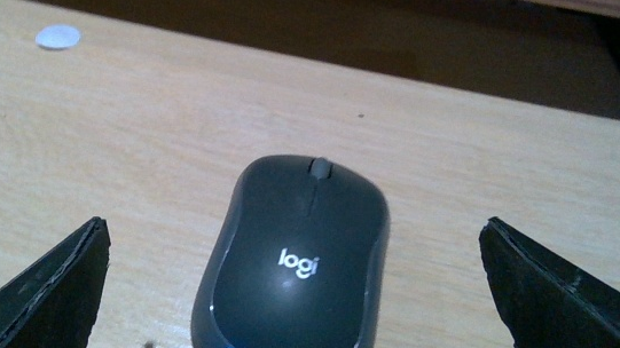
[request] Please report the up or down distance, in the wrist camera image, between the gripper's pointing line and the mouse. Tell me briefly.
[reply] About 3.3 cm down.
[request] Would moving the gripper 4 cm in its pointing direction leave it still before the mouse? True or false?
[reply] False
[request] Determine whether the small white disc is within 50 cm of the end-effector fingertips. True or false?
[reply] True
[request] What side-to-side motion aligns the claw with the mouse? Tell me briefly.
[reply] I'd say 0.4 cm to the right.
